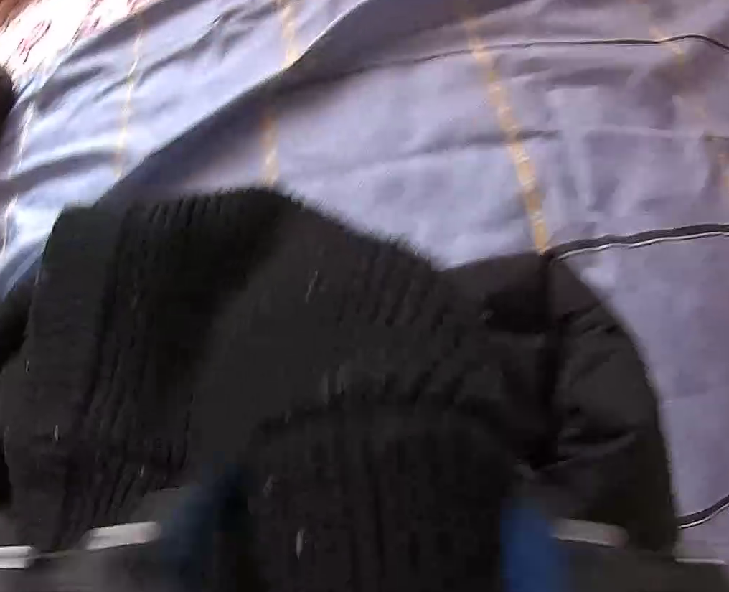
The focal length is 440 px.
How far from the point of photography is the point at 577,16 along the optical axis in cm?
23.9

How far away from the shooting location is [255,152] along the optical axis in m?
0.26

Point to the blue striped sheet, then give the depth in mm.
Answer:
[577,138], 219 mm

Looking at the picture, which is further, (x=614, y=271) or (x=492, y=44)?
(x=492, y=44)

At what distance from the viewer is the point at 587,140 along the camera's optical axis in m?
0.22

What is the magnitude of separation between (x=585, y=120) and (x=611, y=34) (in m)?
0.09

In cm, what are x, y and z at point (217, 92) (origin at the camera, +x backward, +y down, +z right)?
(-27.3, -14.5, -10.1)

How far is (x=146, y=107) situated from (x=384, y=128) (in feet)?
0.62

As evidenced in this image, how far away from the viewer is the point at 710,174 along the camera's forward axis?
7.73 inches

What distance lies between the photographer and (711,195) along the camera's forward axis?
0.19 m

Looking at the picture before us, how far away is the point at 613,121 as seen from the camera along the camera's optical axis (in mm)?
216

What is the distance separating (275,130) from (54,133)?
235mm

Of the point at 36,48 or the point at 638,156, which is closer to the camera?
the point at 638,156

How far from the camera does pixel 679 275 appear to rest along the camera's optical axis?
19.0cm

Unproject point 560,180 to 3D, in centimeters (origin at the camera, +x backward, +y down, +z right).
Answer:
(-21.6, -6.4, 10.5)

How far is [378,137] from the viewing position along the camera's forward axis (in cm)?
24.4

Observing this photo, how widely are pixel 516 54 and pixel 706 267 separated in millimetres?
171

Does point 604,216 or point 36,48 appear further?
point 36,48

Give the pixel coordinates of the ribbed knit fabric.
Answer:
(333, 440)
